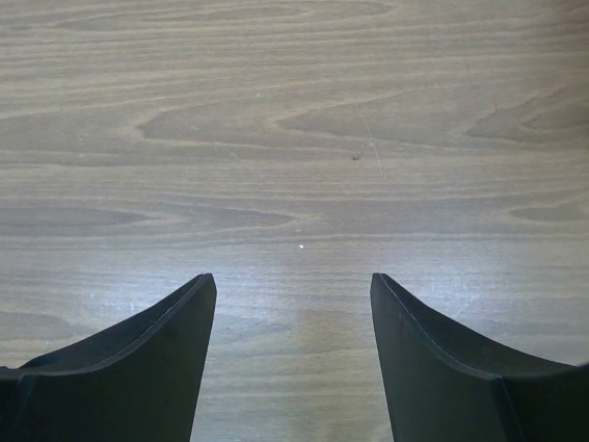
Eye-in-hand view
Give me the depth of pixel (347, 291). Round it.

Approximately 27 centimetres.

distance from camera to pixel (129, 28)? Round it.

Approximately 34 centimetres.

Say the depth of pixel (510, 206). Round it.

Approximately 27 centimetres.

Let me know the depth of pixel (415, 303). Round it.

Approximately 11 centimetres.

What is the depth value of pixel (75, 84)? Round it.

Approximately 33 centimetres.

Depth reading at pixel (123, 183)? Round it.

Approximately 30 centimetres.

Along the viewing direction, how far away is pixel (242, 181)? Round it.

Approximately 29 centimetres.

